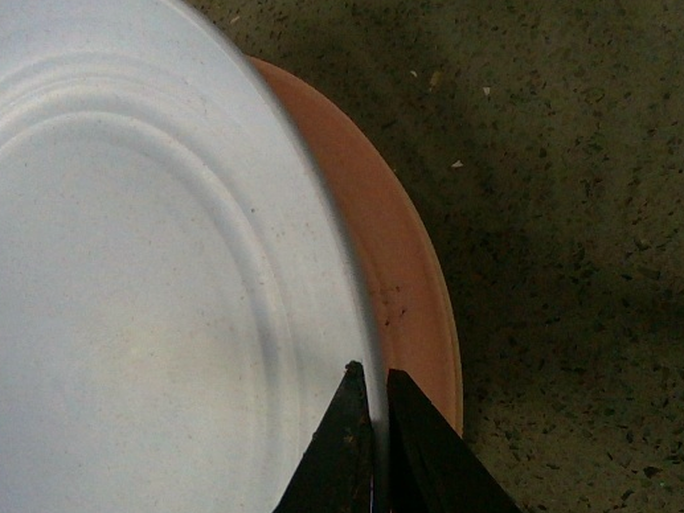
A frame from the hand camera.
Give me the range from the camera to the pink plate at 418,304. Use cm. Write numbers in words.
Fourteen centimetres.
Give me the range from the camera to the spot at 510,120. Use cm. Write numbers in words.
Sixteen centimetres.
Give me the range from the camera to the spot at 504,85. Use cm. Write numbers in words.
Sixteen centimetres.
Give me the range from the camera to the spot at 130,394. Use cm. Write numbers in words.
Thirteen centimetres.
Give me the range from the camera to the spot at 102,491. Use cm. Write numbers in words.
Thirteen centimetres.
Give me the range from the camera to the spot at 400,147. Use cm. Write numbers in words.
Seventeen centimetres.
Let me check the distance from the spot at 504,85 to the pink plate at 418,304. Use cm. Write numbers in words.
Seven centimetres.
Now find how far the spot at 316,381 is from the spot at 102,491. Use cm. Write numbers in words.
Seven centimetres.
